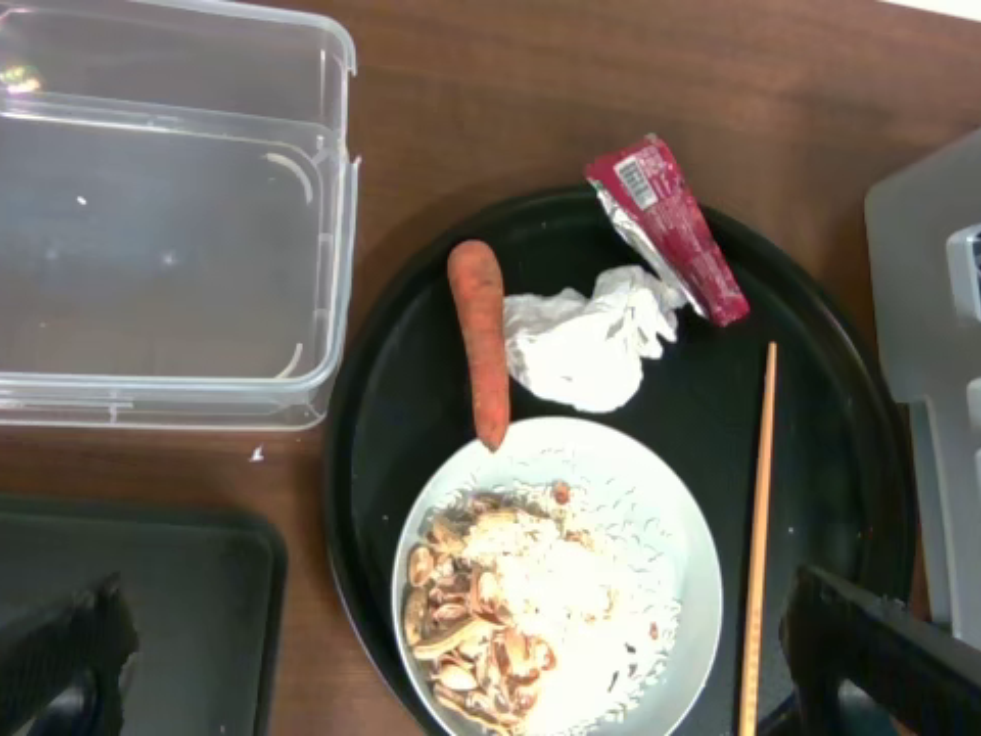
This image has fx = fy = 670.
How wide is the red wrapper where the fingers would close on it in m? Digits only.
0.045
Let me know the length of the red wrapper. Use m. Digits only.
0.128
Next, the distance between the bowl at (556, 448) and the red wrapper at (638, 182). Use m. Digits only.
0.174
